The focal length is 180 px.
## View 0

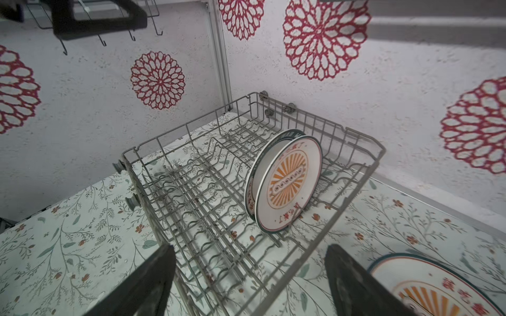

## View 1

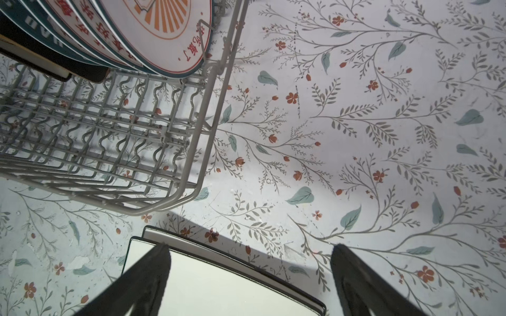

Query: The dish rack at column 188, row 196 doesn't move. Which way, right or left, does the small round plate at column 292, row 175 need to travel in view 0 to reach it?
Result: left
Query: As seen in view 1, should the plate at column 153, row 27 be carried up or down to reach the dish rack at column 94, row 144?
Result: down
